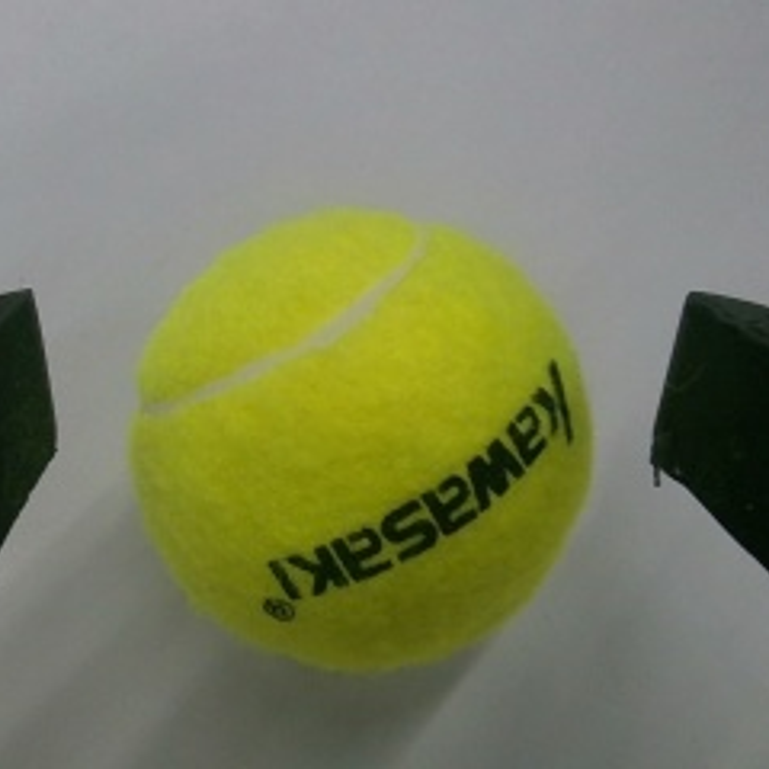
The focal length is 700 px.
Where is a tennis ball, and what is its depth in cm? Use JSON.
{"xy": [360, 424], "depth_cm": 7.3}
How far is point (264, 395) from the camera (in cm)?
7.5
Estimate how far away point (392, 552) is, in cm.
7.5
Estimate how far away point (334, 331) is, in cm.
7.6
